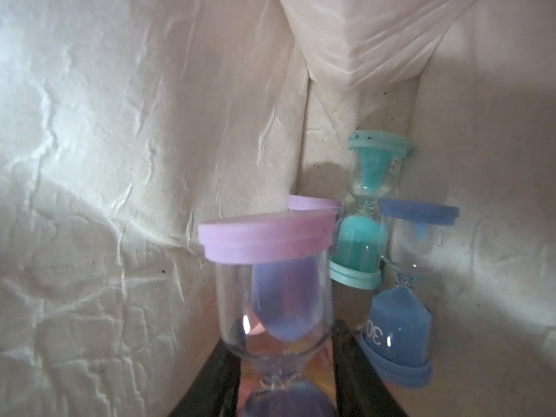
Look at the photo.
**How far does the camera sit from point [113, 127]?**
3.1 inches or so.

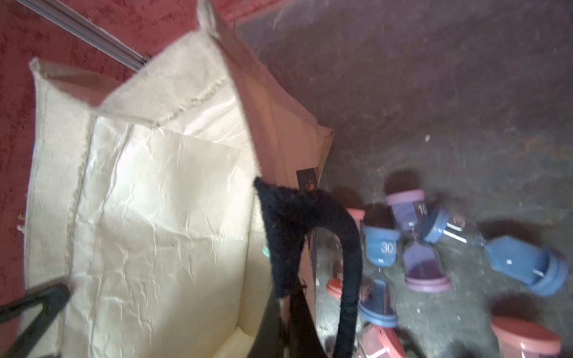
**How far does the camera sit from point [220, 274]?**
11.4 inches or so.

